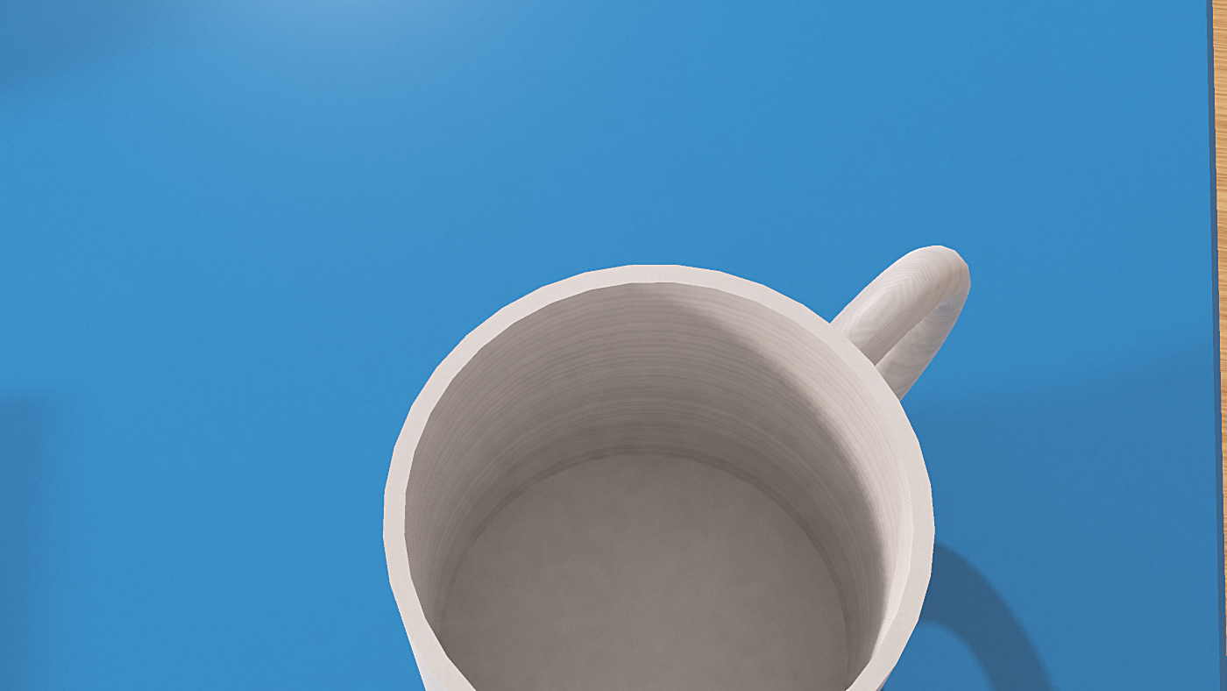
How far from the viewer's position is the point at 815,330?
0.903ft

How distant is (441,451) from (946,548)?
0.108 meters

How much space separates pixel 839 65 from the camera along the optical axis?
1.264 ft

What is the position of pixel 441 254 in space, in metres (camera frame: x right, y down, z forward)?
(-0.034, -0.018, 0.366)

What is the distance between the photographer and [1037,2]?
1.287 ft

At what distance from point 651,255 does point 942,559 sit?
82 millimetres

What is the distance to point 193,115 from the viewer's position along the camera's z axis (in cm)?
37.8

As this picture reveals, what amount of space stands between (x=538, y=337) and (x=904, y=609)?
0.070 meters

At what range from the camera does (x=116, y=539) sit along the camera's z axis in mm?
341

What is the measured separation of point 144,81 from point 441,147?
0.064 metres

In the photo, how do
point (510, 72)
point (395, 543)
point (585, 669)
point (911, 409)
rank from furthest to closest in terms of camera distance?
point (510, 72)
point (911, 409)
point (585, 669)
point (395, 543)

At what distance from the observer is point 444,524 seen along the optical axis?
30.7 centimetres

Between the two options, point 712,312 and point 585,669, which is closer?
point 712,312

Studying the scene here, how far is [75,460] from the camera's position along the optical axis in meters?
0.347

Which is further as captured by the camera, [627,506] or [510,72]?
[510,72]

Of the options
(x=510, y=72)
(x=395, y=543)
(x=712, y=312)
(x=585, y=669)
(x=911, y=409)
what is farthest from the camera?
(x=510, y=72)

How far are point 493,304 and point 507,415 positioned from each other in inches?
2.43

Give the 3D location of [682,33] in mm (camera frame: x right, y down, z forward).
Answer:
(14, -65, 388)

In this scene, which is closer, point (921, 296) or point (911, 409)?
point (921, 296)

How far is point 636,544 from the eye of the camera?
338 millimetres

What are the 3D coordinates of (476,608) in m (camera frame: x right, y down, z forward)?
(-0.025, 0.047, 0.332)

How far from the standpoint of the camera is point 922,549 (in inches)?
10.29

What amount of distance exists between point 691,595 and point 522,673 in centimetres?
3.3
